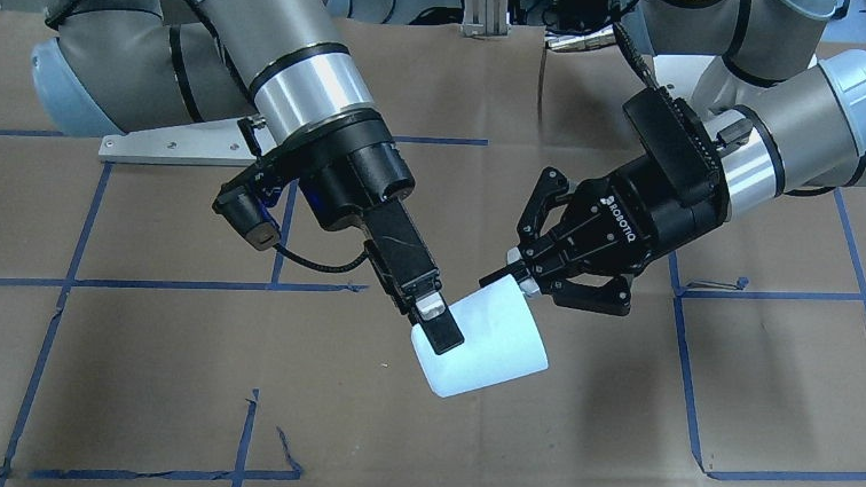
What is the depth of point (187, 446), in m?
0.85
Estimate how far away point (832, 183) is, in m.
0.71
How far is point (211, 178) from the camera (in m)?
1.05
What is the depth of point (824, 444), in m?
0.89
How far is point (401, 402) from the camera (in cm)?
89.4
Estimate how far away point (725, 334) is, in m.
0.95
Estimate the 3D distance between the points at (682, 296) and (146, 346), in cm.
63.1
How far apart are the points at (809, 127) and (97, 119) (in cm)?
54.1
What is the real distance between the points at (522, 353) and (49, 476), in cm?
57.8
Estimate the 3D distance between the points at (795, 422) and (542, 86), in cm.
59.4
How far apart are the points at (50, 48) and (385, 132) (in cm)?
27.4
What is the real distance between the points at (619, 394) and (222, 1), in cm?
55.6
